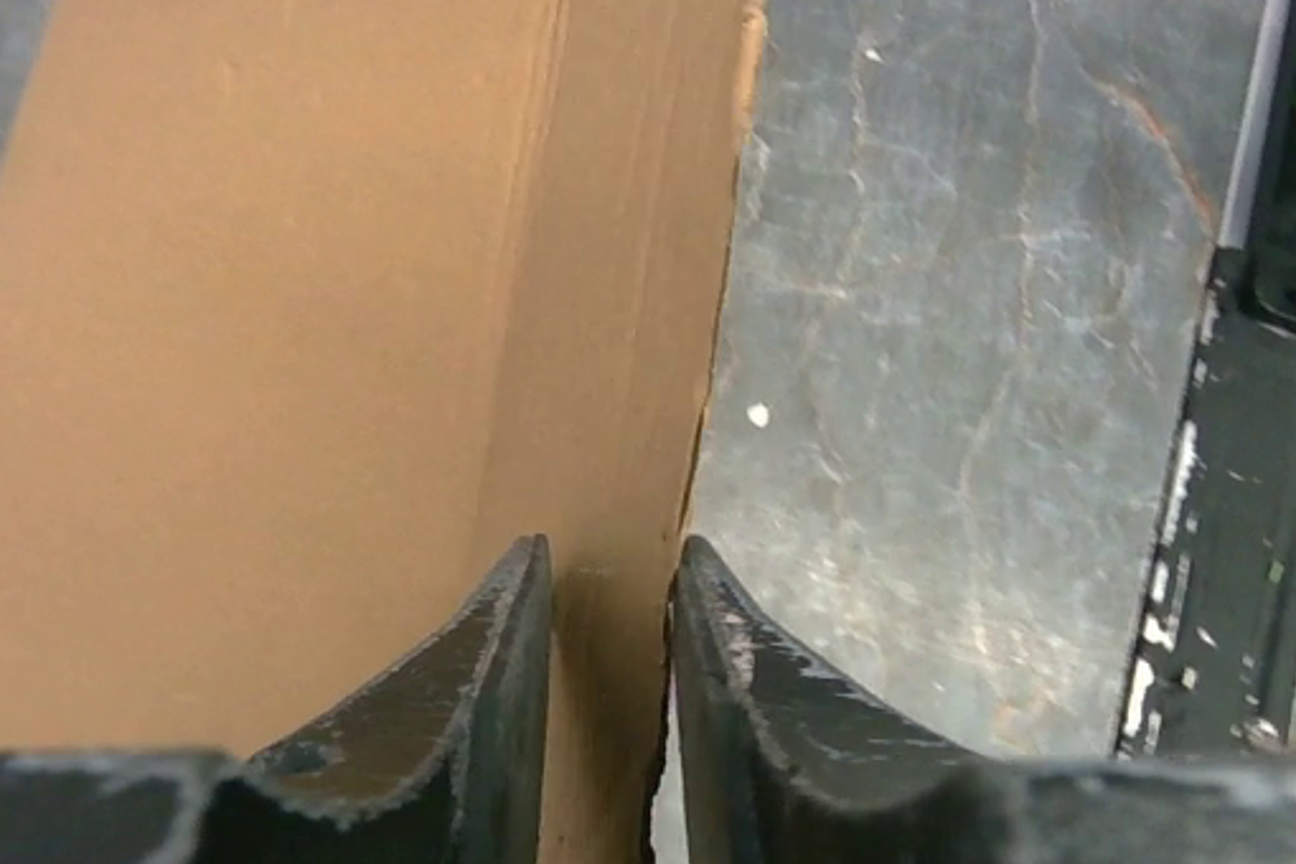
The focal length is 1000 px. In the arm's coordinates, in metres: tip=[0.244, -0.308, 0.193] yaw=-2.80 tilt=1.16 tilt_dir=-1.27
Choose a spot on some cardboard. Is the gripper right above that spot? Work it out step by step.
Cardboard: at (341, 288)
Going straight down, the gripper lands at: (599, 556)
Offset right in the image ≈ -0.050 m
Offset up in the image ≈ 0.062 m
Image right, in the arm's axes = (cos(yaw), sin(yaw)) = (cos(-2.80), sin(-2.80)) = (-0.942, -0.335)
Image up, in the arm's axes = (-sin(yaw), cos(yaw)) = (0.335, -0.942)
Move = offset right * image right + offset up * image up = -0.050 * (-0.942, -0.335) + 0.062 * (0.335, -0.942) = (0.068, -0.042) m
Target = tip + move = (0.244, -0.308) + (0.068, -0.042) = (0.312, -0.350) m
Distance to move = sqrt(0.068^2 + (-0.042)^2) = 0.080 m
Lined up (within 0.02 m)? 0.080 >= 0.02, so no
